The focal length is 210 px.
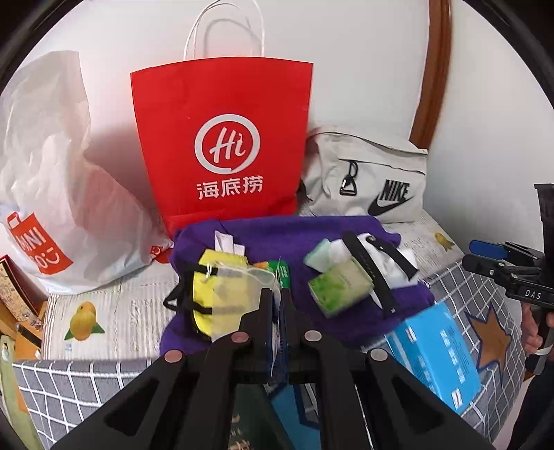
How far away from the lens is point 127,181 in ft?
1.035

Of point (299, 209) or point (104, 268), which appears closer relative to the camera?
point (104, 268)

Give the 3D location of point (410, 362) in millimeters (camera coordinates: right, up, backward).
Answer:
(167, -149, -188)

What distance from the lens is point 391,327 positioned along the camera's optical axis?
225mm

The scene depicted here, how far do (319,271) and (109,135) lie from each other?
417 millimetres

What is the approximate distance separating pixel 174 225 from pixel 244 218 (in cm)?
11.5

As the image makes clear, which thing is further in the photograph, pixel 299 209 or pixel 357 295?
pixel 299 209

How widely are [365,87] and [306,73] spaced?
0.926 ft

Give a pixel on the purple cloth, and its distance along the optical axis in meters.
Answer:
(277, 232), 0.343 meters

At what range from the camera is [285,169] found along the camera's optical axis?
0.305 metres

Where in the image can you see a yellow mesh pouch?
(225, 294)

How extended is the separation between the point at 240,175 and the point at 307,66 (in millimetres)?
182

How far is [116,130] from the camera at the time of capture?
0.251m

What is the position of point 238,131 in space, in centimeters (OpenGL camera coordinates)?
(-4.4, 13.8, -24.1)

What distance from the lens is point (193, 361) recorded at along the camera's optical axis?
0.064 m

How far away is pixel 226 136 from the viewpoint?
9.53 inches

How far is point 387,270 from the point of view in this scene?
259mm

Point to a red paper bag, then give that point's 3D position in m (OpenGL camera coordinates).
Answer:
(222, 145), at (-0.066, 0.122, -0.249)

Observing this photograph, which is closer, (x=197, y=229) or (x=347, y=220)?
(x=197, y=229)

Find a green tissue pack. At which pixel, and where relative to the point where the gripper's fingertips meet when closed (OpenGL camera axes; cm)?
[341,286], offset (8.6, -2.2, -12.4)

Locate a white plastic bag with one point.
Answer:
(52, 180)

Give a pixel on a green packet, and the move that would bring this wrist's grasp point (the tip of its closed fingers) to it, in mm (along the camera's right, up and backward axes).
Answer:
[284,273], offset (15, -11, -158)

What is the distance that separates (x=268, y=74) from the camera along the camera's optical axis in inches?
7.86
